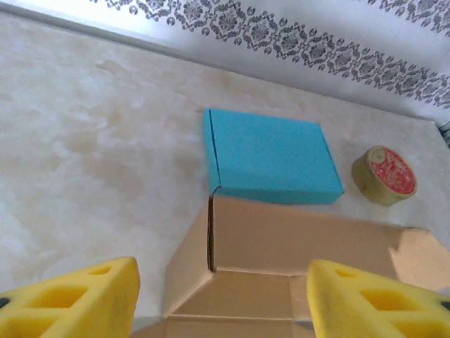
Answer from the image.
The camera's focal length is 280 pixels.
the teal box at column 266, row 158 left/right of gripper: right
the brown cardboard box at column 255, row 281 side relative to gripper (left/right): right
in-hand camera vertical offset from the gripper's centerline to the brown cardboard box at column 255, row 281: down 7.2 in
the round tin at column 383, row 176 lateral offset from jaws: right 10.1 in
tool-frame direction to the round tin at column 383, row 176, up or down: down
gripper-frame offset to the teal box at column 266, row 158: right 2.4 in; down 3.2 in; forward 11.2 in
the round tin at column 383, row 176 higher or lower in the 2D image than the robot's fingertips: higher
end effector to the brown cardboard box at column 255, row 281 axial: 6.4 in
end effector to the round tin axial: 12.7 in
